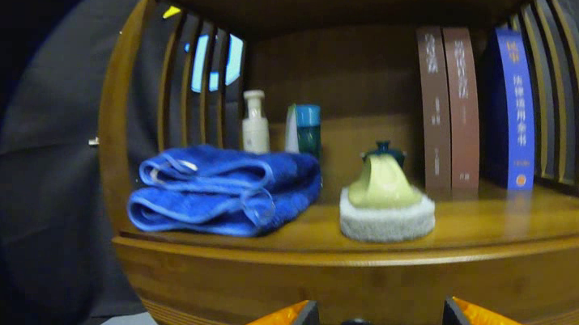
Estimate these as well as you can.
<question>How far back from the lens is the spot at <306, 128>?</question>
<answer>about 0.409 meters</answer>
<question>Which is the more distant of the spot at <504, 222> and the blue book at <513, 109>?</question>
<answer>the blue book</answer>
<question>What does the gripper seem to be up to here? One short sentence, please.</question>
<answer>It seems to be tidying or handling items on a wooden shelf.</answer>
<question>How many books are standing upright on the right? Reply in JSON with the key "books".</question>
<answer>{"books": 3}</answer>
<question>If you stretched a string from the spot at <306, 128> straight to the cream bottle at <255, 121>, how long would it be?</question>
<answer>about 0.091 meters</answer>
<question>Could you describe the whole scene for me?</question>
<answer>A wooden shelf with slatted sides holds folded blue fabric on the left, bottles toward the back, and upright brown and blue books on the right. Near the front is a yellow-green handled object with a pale, fuzzy base. Orange-tipped gripper fingers peek in at the bottom edge.</answer>
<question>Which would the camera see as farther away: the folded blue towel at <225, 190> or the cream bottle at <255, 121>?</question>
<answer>the cream bottle</answer>
